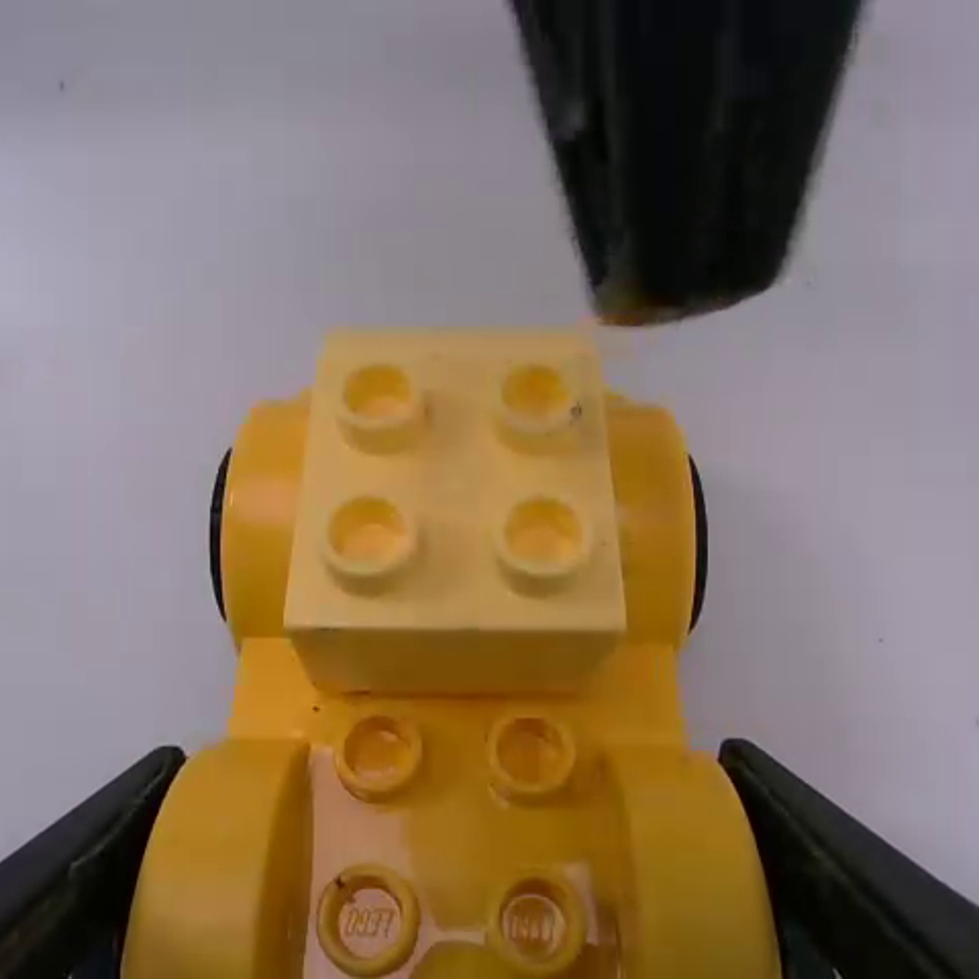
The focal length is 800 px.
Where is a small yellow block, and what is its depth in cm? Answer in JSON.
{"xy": [453, 570], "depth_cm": 8.1}
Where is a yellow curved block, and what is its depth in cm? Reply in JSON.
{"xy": [453, 786], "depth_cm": 8.6}
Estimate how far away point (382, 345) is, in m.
0.09
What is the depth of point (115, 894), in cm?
7.4
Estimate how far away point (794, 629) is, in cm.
11.7
